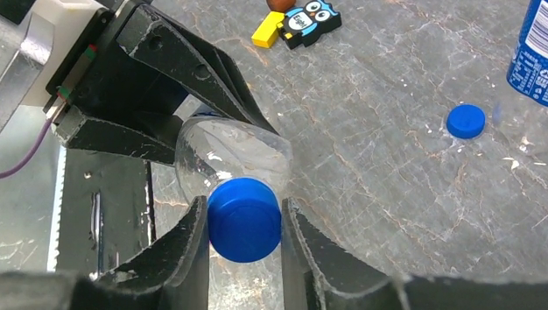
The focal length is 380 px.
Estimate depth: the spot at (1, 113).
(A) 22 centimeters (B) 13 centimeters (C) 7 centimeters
(B) 13 centimeters
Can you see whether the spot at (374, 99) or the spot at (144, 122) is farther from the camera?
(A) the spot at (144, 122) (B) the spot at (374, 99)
(B) the spot at (374, 99)
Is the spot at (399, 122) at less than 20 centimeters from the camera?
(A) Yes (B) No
(B) No
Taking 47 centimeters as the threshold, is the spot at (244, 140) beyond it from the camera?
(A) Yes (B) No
(B) No
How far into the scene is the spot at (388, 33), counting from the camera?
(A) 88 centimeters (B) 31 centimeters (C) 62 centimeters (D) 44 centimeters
(D) 44 centimeters
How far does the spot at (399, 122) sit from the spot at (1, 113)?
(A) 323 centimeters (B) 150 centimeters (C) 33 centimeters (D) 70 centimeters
(C) 33 centimeters
